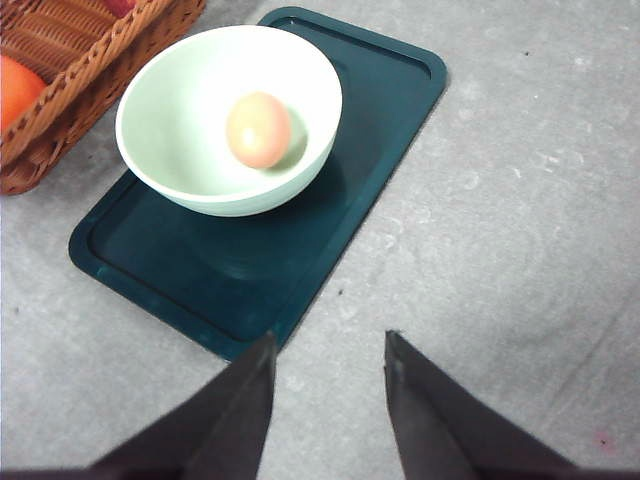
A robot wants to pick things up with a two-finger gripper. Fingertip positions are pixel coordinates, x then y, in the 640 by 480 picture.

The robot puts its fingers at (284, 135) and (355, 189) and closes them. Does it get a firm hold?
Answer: Yes

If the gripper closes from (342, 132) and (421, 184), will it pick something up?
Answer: No

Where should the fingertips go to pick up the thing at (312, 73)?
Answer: [[150, 215], [238, 122]]

